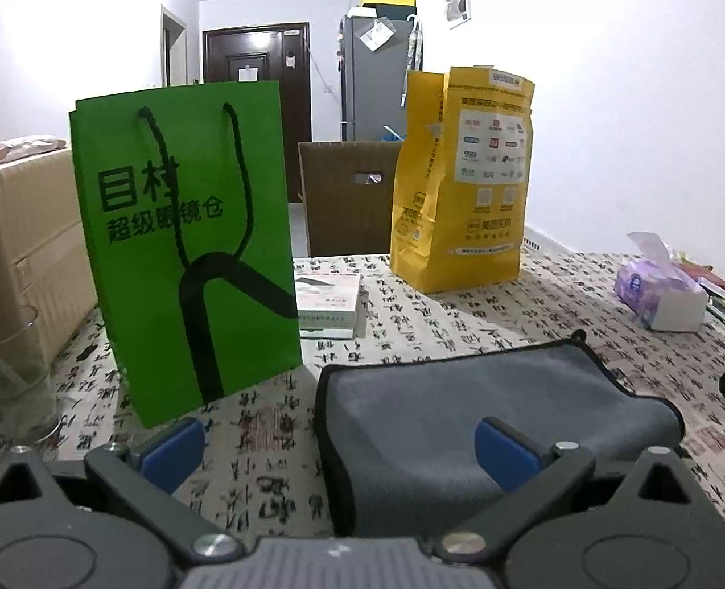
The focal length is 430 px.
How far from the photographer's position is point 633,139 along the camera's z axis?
0.959 meters

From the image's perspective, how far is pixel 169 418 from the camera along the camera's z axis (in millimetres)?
329

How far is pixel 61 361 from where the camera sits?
397mm

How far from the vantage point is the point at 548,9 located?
3.913 ft

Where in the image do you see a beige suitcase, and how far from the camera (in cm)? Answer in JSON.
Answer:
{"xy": [2, 238], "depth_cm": 28.4}

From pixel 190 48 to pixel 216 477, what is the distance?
460.7 cm

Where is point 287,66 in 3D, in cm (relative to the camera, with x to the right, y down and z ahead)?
(-78.2, -248.2, 408.6)

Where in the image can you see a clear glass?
(11,375)

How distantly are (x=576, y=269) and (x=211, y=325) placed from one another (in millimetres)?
628

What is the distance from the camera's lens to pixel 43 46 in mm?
1700

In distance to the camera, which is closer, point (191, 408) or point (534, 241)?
point (191, 408)

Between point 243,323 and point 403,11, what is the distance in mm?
3200

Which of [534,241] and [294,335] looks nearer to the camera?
[294,335]

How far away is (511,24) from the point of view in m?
1.474

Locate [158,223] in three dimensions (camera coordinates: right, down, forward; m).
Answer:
(-0.149, -0.054, 0.285)

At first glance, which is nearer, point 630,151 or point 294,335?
point 294,335

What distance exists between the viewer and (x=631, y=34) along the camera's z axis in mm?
840

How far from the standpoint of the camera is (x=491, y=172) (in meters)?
0.509

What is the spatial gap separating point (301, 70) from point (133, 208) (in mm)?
4535
